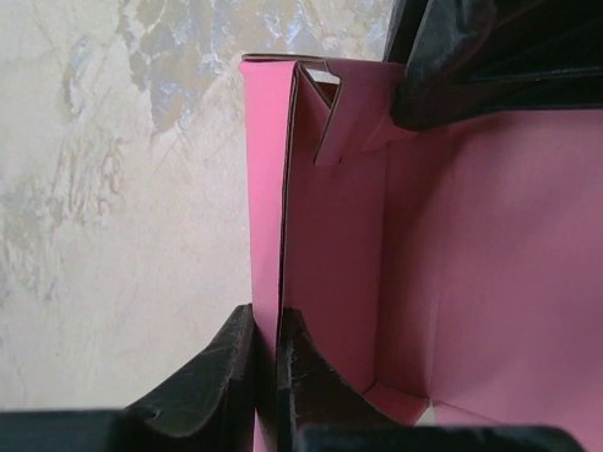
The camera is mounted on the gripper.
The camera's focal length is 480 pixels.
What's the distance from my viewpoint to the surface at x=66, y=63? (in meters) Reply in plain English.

The surface at x=66, y=63 lies at roughly 0.284 m from the camera.

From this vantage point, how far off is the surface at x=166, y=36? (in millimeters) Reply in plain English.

In this image, the depth of the surface at x=166, y=36 is roughly 236 mm.

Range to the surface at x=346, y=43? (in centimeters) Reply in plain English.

Along the camera's viewing axis, the surface at x=346, y=43 is 18.4 cm out.

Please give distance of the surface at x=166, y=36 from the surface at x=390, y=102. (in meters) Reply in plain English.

The distance separating the surface at x=166, y=36 and the surface at x=390, y=102 is roughly 0.148 m.

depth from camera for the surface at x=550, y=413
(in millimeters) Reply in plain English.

The camera is separated from the surface at x=550, y=413 by 158 mm.

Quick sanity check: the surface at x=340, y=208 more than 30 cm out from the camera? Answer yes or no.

no

